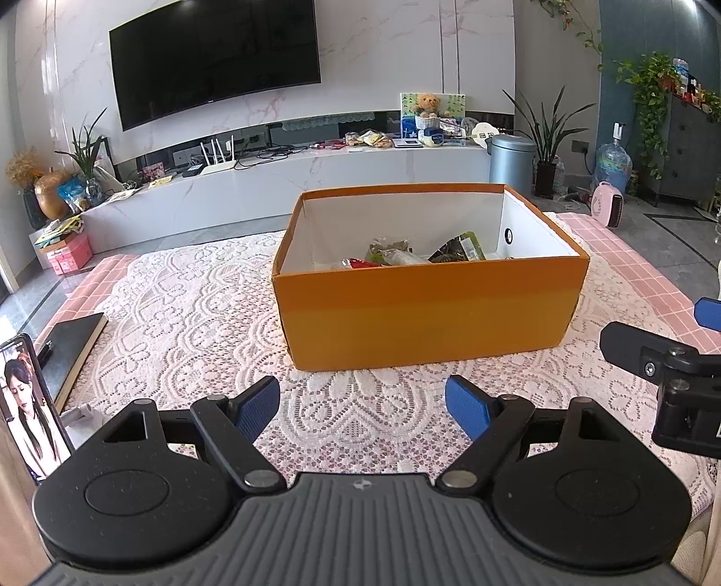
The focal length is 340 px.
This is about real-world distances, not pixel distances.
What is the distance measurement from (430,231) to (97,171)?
2.117m

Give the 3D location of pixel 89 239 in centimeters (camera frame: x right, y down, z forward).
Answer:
(-170.4, -38.5, 156.2)

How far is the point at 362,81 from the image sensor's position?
155.4 cm

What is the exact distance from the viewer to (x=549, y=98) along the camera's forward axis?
164.2cm

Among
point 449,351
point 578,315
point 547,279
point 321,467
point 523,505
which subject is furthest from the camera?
point 578,315

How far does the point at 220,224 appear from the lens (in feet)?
5.557

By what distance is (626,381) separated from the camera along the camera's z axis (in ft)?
0.909

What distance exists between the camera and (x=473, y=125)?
65.34 inches

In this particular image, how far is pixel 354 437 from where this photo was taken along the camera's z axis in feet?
0.886

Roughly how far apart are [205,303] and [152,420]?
1.318 feet

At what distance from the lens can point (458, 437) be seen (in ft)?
0.859

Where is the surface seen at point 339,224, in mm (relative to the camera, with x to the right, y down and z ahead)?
(-32, -105, 455)

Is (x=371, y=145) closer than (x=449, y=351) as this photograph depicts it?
No

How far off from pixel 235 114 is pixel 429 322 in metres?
1.815

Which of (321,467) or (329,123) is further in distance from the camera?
(329,123)

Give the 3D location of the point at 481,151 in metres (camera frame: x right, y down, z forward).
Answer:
(0.636, -0.801, 1.593)

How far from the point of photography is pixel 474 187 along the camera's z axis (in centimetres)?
43.1

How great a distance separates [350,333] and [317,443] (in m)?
0.102

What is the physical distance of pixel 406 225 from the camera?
46.0 cm

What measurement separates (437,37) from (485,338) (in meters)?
1.887

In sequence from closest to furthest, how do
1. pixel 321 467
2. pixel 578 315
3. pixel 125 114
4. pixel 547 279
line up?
pixel 321 467
pixel 547 279
pixel 578 315
pixel 125 114

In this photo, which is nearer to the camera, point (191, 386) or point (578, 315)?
point (191, 386)

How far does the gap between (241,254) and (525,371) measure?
466 millimetres
